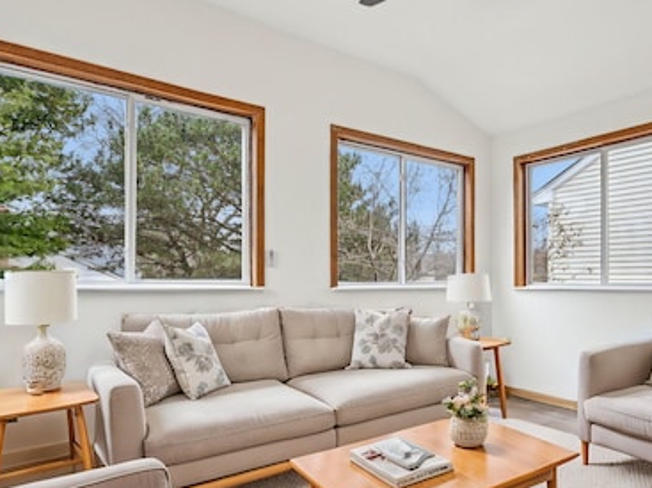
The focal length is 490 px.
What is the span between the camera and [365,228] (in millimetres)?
4282

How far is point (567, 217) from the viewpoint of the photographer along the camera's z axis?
13.4 ft

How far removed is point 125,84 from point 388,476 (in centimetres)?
277

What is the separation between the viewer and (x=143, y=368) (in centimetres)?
262

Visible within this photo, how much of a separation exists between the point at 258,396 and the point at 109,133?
191cm

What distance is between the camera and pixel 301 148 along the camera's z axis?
3.81 meters

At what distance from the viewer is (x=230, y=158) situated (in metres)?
3.68

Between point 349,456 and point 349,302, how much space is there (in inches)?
79.9

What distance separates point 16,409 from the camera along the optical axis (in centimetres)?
225

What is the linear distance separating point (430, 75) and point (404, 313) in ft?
7.00

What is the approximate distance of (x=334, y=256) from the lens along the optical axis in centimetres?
389

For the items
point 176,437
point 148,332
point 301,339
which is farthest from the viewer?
point 301,339

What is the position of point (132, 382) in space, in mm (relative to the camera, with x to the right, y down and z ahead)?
(-849, 625, 2244)

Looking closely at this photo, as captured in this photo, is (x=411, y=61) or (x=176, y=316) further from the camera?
(x=411, y=61)

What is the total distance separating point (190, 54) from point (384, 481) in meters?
2.94

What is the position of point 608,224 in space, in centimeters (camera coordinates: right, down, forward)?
(230, -16, 375)

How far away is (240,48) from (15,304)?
221cm

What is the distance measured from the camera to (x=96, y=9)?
124 inches

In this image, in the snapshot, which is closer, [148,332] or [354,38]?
[148,332]

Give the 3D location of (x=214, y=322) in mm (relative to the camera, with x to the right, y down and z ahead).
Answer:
(-672, 491, 3072)

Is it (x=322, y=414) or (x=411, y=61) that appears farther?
(x=411, y=61)

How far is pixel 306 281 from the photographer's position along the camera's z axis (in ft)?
12.3

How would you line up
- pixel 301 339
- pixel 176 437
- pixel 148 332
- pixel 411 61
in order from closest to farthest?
pixel 176 437, pixel 148 332, pixel 301 339, pixel 411 61
